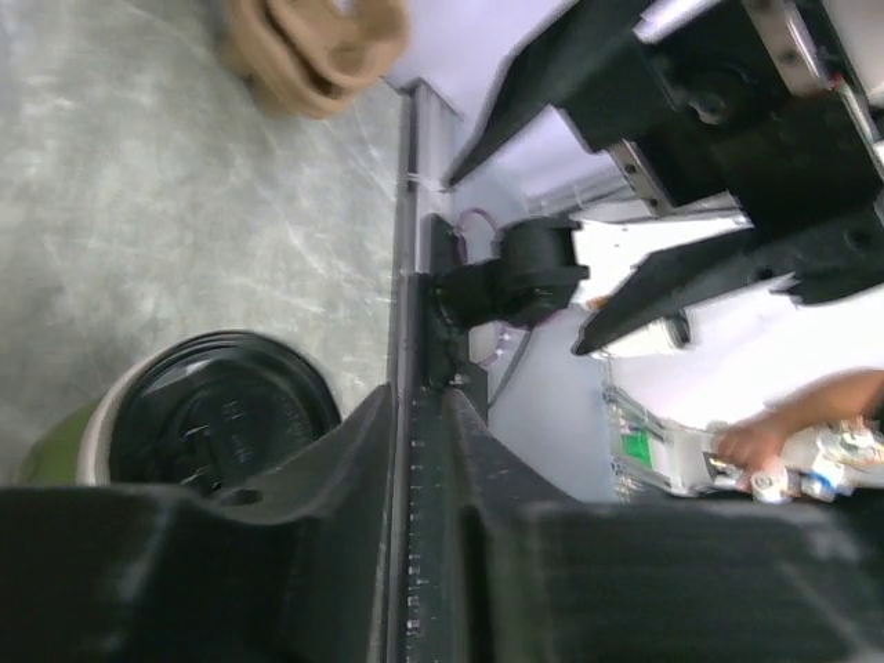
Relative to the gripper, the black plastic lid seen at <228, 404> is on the left.
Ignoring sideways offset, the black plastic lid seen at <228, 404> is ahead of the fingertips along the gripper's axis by 3 centimeters.
